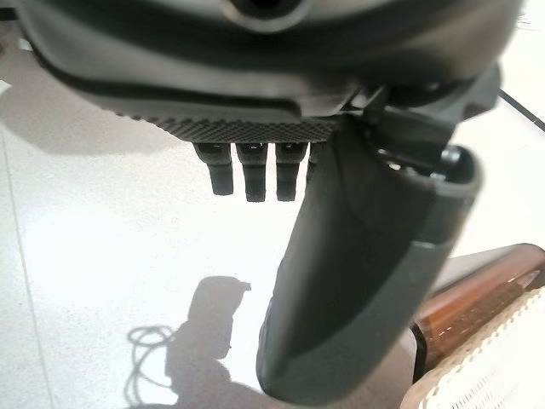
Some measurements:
whats closer to the camera the point at column 141, row 357 or the point at column 31, row 205
The point at column 141, row 357

Distance between the point at column 168, row 229 and the point at column 478, row 295 please
About 0.629 m

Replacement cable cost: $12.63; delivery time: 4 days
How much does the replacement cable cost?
$12.63

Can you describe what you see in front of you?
Large black mechanical parts fill much of the view, with a row of short prongs and a thick, rounded black piece reaching downwards. Beneath them is a brightly lit pale floor with dark shadows on it. At the lower right are a glossy brown piece and a cream item with a braided-looking edge.

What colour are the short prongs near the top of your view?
The short prongs are black.

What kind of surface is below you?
A pale, speckled tiled floor

does the point at column 478, row 295 sit further than 0.2 m away from the lens
Return a boolean.
True

Give me the difference in range between the point at column 181, row 325 and the point at column 526, row 285, the first being farther.
About 0.276 m

